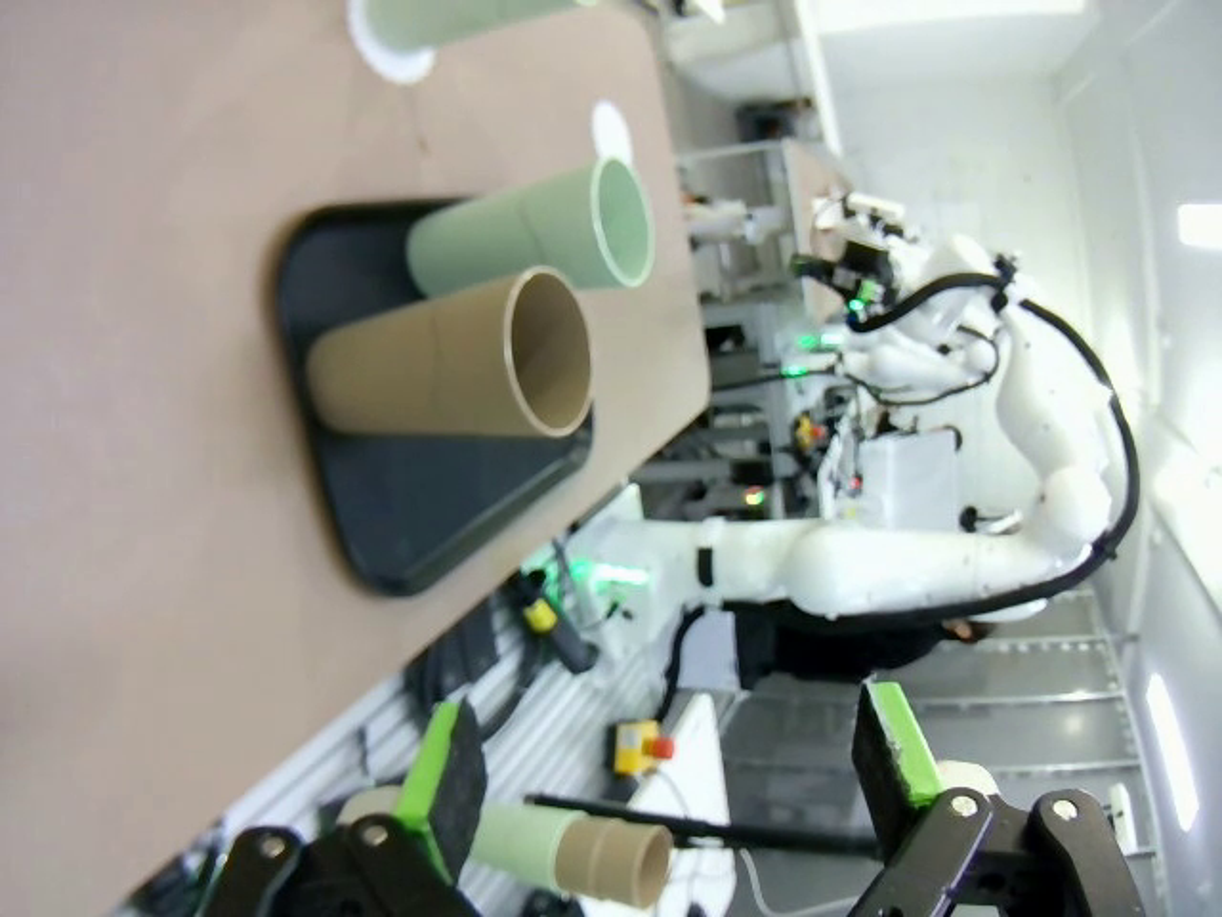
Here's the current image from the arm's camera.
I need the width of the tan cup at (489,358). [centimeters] 7.1 centimeters
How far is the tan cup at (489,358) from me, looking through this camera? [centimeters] 31.4 centimeters
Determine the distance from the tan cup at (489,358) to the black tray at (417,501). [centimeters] 19.9 centimeters
